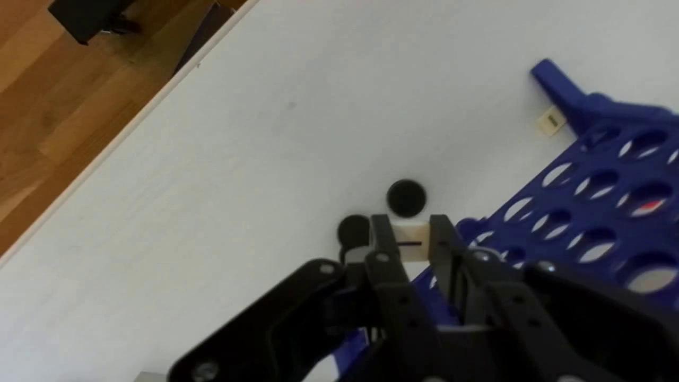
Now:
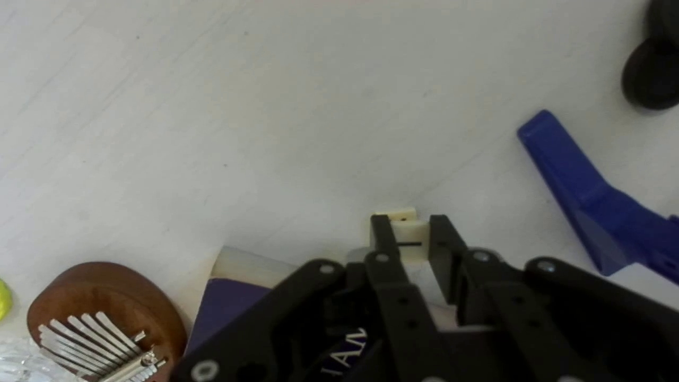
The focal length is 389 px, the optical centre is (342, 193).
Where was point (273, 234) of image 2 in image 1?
[165, 361]
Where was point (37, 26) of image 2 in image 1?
[33, 280]
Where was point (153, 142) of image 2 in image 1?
[93, 323]
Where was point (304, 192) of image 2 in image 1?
[178, 337]
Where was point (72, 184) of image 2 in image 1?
[52, 349]
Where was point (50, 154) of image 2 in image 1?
[40, 336]
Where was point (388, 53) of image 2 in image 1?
[208, 267]
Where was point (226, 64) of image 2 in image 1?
[127, 283]
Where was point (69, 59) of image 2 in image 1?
[49, 292]
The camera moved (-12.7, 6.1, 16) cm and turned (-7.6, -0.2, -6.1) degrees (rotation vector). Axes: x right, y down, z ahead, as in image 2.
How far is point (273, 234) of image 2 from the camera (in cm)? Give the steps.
In image 1: (165, 361)
Lens distortion: small
Corrected for the turn = (165, 361) rotated by (7.6, 0.2, 6.1) degrees = (161, 284)
Disparity in x = 161 - 273 = -112 px
Pixels from centre = 161 - 342 = -181 px
Depth = (focal length * move right - pixels from centre * move ahead) / disparity = (389 * (-12.7) - (-181) * 16) / (-112) = (-4940.3 - (-2896)) / (-112) = -2044.3 / (-112) = 18.3 cm
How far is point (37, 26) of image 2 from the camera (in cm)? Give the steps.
In image 1: (33, 280)
Lens distortion: small
Corrected for the turn = (33, 280) rotated by (7.6, 0.2, 6.1) degrees = (35, 195)
Disparity in y = 195 - 26 = 169 px
Pixels from centre = 195 - 193 = 2 px
Depth = (focal length * move down - pixels from centre * move ahead) / disparity = (389 * 6.1 - 2 * 16) / 169 = (2372.9 - 32) / 169 = 2340.9 / 169 = 13.9 cm
